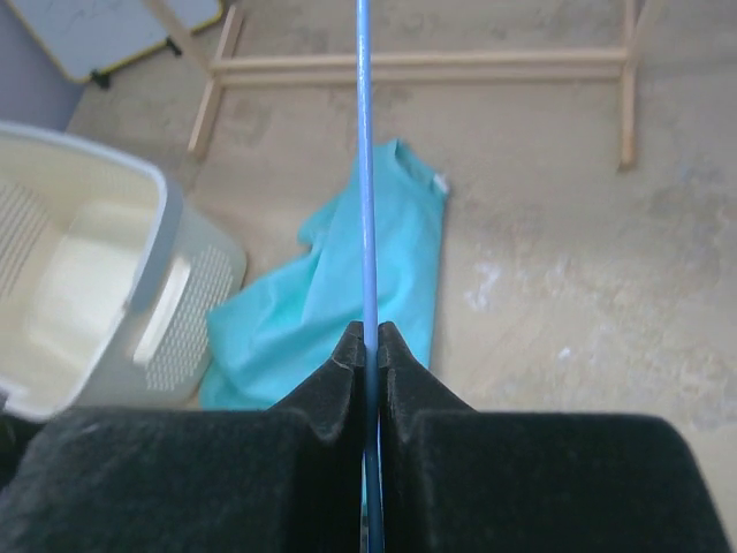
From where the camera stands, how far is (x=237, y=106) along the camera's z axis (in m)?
0.700

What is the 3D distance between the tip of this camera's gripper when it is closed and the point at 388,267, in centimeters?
37.3

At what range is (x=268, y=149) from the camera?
66.5 cm

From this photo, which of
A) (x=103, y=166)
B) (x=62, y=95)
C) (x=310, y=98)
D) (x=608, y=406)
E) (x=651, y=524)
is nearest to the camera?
(x=651, y=524)

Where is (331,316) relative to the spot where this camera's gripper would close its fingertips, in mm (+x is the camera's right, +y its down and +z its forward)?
(-48, 21, 344)

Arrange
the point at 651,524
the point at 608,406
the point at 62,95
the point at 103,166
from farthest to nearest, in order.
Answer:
the point at 62,95 > the point at 103,166 > the point at 608,406 > the point at 651,524

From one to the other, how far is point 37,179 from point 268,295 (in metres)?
0.399

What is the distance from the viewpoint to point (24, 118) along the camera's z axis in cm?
75.0

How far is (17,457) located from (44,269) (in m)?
0.292

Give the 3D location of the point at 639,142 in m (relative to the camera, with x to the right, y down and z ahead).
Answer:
(0.319, -0.170, 0.542)

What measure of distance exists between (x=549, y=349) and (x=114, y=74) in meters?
0.839

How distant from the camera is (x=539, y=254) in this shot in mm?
533

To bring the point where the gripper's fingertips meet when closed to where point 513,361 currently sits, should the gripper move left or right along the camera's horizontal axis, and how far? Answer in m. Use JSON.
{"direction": "right", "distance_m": 0.155}

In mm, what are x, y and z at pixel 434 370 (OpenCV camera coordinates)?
(68, 102, 525)

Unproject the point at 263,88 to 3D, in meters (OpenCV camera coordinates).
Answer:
(-0.176, -0.302, 0.698)

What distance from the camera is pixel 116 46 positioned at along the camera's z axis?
0.749 metres

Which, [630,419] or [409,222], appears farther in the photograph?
[409,222]

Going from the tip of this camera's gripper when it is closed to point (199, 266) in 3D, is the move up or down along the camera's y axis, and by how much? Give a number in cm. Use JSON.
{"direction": "up", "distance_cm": 3.4}

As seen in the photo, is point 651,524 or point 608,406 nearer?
point 651,524

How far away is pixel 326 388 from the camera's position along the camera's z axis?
9.0 cm

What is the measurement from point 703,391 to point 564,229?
0.220 meters

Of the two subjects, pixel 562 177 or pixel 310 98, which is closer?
pixel 562 177

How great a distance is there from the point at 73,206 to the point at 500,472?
82.4cm

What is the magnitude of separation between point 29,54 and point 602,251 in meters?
0.929

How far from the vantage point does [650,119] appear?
547mm

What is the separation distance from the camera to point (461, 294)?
0.542 metres

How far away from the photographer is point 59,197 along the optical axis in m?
0.669
